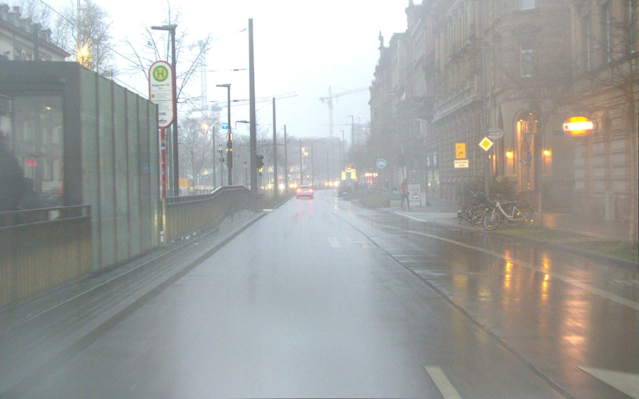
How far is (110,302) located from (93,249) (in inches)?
25.2

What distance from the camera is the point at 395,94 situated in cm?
4435

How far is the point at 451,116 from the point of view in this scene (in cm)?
4412

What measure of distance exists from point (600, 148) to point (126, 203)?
97.3 ft

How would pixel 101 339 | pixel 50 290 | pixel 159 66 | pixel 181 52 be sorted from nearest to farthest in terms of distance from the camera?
pixel 101 339 → pixel 50 290 → pixel 159 66 → pixel 181 52

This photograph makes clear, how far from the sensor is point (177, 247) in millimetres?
21146

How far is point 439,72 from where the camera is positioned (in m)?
45.8

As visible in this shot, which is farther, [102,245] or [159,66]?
[159,66]

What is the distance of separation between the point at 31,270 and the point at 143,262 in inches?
284

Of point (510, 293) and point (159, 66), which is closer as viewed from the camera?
point (159, 66)

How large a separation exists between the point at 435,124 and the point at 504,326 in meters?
8.46

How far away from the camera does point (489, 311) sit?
4407cm

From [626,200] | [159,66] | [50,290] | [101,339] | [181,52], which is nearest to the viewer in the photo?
[101,339]

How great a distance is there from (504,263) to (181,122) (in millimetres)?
24032

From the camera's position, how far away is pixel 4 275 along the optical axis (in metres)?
9.57

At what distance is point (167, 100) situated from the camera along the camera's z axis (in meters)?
23.6

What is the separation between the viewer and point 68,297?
473 inches

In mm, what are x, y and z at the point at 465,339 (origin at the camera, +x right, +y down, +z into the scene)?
(5917, 5753, 45724)

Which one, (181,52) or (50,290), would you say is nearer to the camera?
(50,290)

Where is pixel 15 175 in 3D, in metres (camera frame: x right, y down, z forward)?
(-3.06, -0.20, 11.57)

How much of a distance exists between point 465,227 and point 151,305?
31674 millimetres

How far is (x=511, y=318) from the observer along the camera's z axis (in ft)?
144

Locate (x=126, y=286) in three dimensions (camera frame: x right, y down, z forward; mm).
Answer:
(-2492, 1179, 14928)
